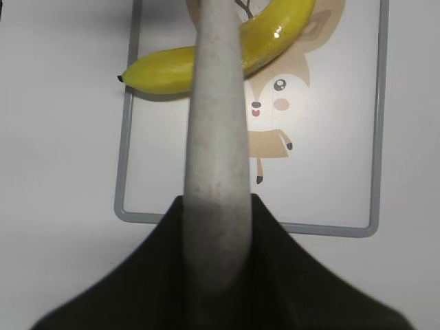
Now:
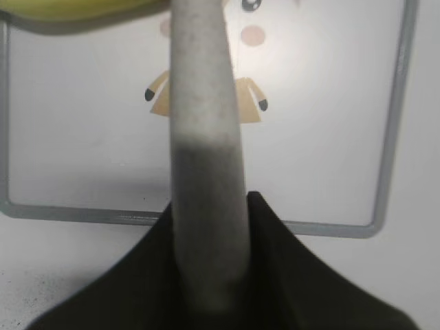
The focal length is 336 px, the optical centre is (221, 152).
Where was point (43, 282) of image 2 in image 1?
hidden
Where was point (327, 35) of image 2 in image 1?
[328, 103]
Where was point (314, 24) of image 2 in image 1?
[320, 96]
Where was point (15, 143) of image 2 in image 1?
[131, 171]
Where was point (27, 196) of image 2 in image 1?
[135, 206]
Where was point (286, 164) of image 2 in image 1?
[305, 185]
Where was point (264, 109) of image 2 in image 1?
[290, 149]
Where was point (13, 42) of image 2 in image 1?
[135, 109]
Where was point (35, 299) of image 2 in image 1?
hidden
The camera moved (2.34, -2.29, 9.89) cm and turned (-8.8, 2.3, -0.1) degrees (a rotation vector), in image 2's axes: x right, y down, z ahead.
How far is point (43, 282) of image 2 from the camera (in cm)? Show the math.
Same point in image 1: hidden, so can't triangulate
Depth by eye ≈ 20.2 cm
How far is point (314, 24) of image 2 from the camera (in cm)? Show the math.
Same point in image 1: (320, 96)
Lens distortion: small
With the camera's turn undone = (320, 96) rotated by (8.8, -2.3, 0.1) degrees = (309, 42)
Shift in y = 42 - 24 = 18 px
Pixels from centre = 42 - 152 = -110 px
Depth = (focal length · move down - pixels from centre · move ahead) / shift = (336 · (-2.29) - (-110) · 9.89) / 18 = (-769.44 - (-1087.9)) / 18 = 318.46 / 18 = 17.7 cm
